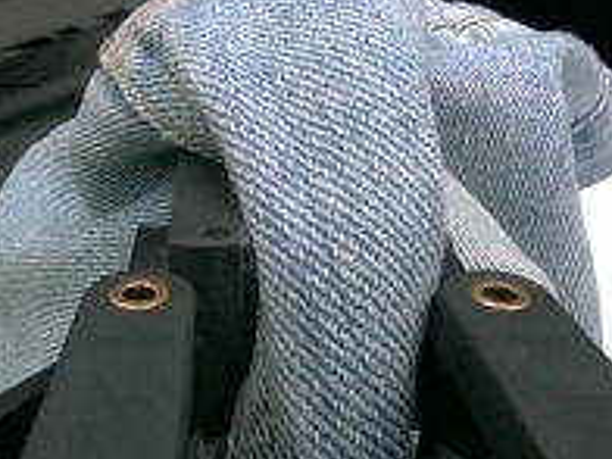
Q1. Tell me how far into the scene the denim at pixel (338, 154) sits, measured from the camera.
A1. 8.0 cm

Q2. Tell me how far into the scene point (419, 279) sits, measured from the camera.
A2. 8.0 cm

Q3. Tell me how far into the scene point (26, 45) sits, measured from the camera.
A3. 211.9 cm

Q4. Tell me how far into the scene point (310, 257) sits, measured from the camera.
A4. 7.8 cm

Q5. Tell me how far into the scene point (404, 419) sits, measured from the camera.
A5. 7.8 cm

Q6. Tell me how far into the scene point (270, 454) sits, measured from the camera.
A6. 8.0 cm

